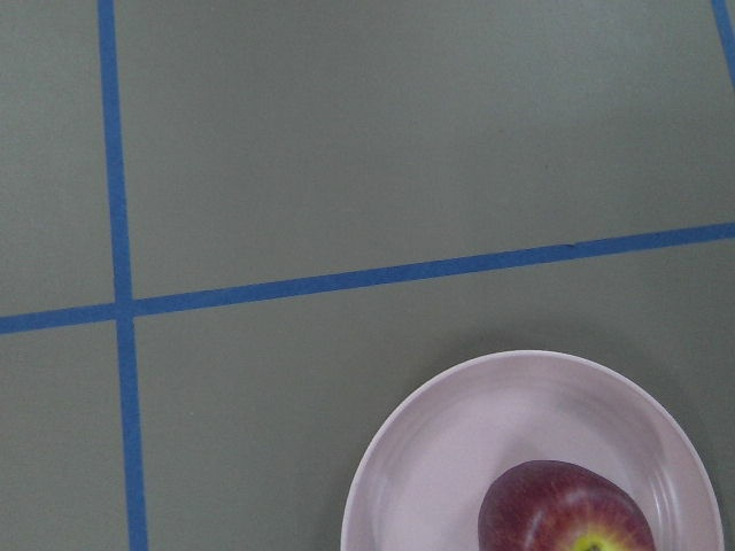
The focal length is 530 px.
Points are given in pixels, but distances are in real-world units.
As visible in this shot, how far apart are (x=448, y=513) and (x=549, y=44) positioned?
0.978 feet

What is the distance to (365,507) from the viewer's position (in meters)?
0.289

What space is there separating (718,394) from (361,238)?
23.3 centimetres

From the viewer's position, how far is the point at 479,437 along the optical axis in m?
0.306

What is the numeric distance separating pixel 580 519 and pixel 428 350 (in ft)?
0.385

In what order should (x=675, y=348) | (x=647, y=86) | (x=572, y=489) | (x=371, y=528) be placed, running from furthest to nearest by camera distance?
(x=647, y=86) > (x=675, y=348) > (x=371, y=528) > (x=572, y=489)

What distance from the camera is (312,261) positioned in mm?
322

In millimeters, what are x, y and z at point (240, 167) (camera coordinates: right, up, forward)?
(-78, 68, 329)

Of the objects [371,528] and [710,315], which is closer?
[371,528]

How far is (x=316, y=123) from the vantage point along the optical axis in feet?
1.096

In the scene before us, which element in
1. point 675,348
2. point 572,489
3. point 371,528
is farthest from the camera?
point 675,348

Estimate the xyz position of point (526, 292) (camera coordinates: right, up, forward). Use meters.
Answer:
(0.097, -0.009, 0.324)

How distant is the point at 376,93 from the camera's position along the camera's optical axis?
1.110 ft

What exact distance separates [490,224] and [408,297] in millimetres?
69

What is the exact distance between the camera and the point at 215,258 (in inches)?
12.60

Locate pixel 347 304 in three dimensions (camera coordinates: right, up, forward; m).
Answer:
(-0.012, -0.016, 0.319)

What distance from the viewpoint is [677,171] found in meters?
0.337

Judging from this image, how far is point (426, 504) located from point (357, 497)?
4.5cm

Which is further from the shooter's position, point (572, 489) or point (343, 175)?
point (343, 175)

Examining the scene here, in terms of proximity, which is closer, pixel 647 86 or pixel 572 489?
pixel 572 489

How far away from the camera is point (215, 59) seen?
338 millimetres

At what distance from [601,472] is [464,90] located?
0.245 m

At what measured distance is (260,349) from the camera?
31.4 cm
